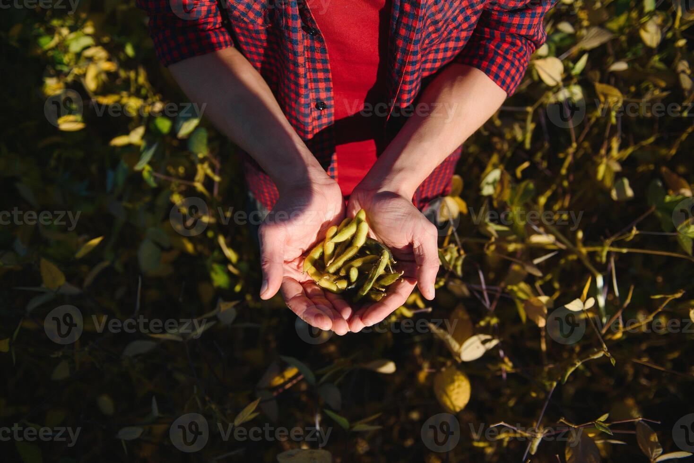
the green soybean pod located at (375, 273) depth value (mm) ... 491
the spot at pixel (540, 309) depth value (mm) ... 556
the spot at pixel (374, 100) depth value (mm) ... 535
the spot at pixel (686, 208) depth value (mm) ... 578
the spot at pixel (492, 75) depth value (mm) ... 499
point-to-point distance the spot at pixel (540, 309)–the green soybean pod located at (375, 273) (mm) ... 206
